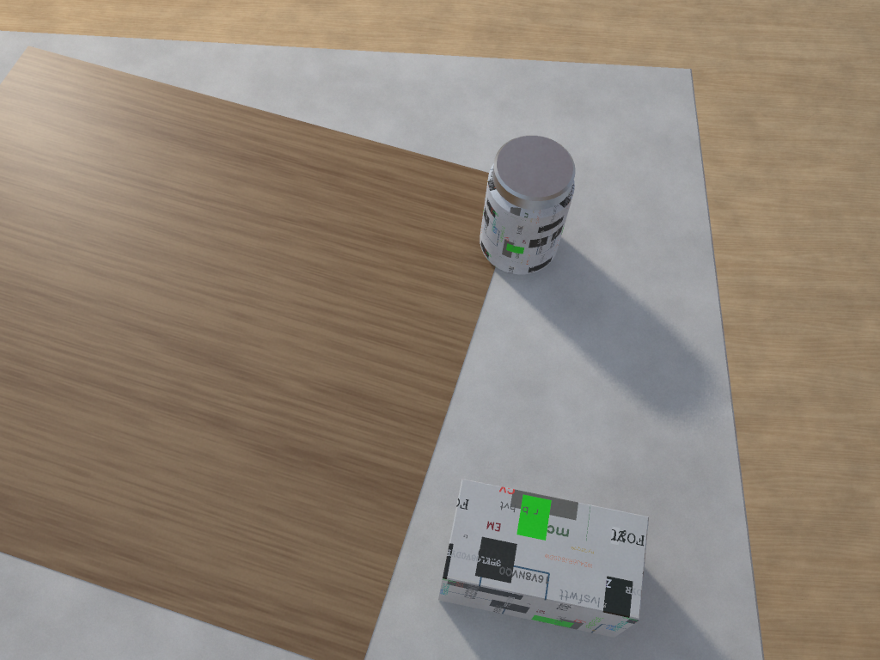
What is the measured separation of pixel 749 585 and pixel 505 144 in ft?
1.183

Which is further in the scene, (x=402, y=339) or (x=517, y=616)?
(x=402, y=339)

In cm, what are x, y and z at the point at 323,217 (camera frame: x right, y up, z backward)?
(-9.8, 9.5, -74.7)

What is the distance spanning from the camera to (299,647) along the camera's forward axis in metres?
0.590

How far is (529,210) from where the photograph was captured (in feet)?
2.128

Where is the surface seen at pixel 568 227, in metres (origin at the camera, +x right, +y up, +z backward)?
(0.109, 0.088, -0.753)

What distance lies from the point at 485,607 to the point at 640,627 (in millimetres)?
109

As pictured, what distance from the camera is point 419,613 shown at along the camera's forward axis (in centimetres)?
60.3

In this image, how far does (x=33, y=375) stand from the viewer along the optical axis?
0.672 metres

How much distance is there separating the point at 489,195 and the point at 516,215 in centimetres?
2.9

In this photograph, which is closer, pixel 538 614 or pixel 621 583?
pixel 621 583

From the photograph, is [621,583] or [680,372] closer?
[621,583]

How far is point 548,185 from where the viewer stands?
2.100 feet

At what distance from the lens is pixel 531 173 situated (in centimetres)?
64.4

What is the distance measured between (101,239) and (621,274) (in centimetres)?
43.1

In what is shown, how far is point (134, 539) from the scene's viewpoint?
61.8 centimetres

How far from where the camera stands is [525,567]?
1.795 feet
